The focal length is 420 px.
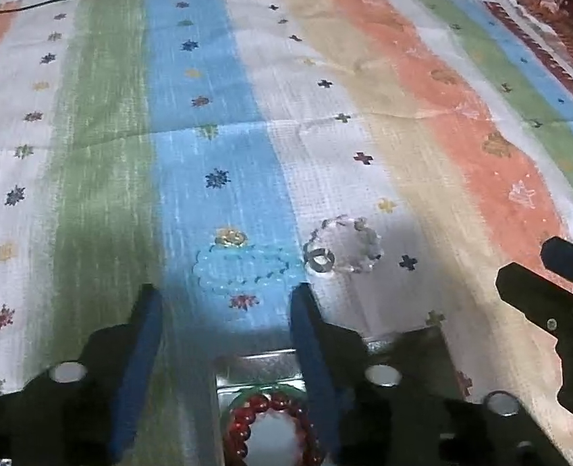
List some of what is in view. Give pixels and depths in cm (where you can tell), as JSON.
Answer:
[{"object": "clear bracelet", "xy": [345, 246]}, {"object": "light blue bracelet", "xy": [244, 267]}, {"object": "metal tin", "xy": [252, 371], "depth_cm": 23.0}, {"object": "red bead bracelet", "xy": [272, 446]}]

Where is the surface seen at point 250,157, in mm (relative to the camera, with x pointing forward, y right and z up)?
(377, -32, 69)

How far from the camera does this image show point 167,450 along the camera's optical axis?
225 mm

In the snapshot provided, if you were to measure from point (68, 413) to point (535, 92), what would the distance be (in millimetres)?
719

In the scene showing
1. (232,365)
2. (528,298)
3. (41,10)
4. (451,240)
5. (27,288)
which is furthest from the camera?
(41,10)

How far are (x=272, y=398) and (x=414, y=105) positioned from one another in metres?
0.36

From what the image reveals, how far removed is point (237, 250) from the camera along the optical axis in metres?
0.32

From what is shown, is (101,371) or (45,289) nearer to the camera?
(101,371)

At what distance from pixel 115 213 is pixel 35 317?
0.11 meters

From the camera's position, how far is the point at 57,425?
6.1cm

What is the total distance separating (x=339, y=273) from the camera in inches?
12.79

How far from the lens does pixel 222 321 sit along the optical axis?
28.7cm

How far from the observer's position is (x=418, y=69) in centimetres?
51.2

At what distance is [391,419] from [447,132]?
0.43 m

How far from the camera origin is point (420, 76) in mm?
501

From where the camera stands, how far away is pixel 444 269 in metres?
0.34

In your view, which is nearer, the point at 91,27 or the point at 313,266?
the point at 313,266

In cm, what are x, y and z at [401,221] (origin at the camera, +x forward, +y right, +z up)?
(36.0, 10.2, 0.9)
